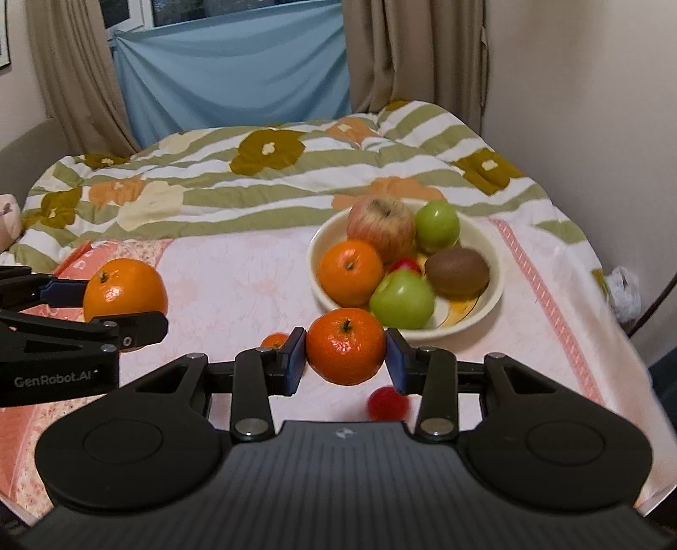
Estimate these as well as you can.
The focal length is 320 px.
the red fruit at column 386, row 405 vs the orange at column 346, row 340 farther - The red fruit.
